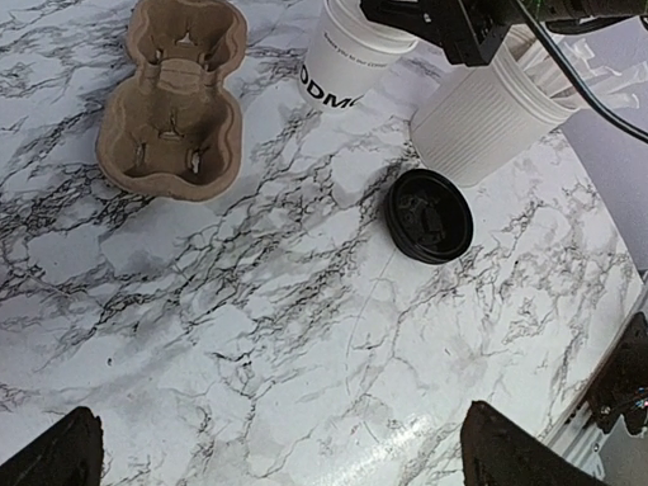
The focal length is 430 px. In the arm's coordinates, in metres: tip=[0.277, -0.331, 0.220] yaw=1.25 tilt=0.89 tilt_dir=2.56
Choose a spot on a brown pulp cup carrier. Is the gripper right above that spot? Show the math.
Brown pulp cup carrier: at (169, 142)
Where the gripper would land: (192, 403)
Gap right in the picture ≈ -0.031 m
Gap up in the picture ≈ 0.205 m
Picture right, in the arm's axes = (cos(yaw), sin(yaw)) = (cos(1.25), sin(1.25)) = (0.315, 0.949)
Picture up, in the arm's axes = (-sin(yaw), cos(yaw)) = (-0.949, 0.315)
Move = gap right * picture right + gap up * picture up = -0.031 * (0.315, 0.949) + 0.205 * (-0.949, 0.315) = (-0.204, 0.035) m
New position = tip + move = (0.277, -0.331) + (-0.204, 0.035) = (0.073, -0.296) m
Distance to move = sqrt((-0.204)^2 + 0.035^2) = 0.207 m
Lined up (within 0.02 m)? 0.207 >= 0.02, so no
